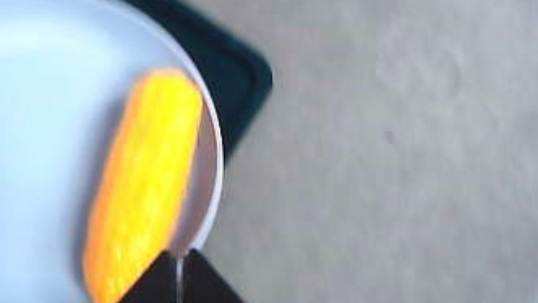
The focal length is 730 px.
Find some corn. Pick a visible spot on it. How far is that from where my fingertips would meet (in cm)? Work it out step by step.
Where the fingertips would meet: at (186, 269), depth ~ 12.3 cm
Corn: at (133, 213), depth ~ 40.3 cm
Ahead = object depth - fingertip depth = 40.3 - 12.3 = 28.0 cm
Right of the fingertips ~ -2.7 cm
Down from the fingertips ~ 3.6 cm
Distance = sqrt(ahead**2 + right**2 + down**2) = sqrt(28.0**2 + (-2.7)**2 + 3.6**2) = 28.4 cm
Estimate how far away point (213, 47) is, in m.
0.50
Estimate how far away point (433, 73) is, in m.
0.53
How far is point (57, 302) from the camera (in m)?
0.41
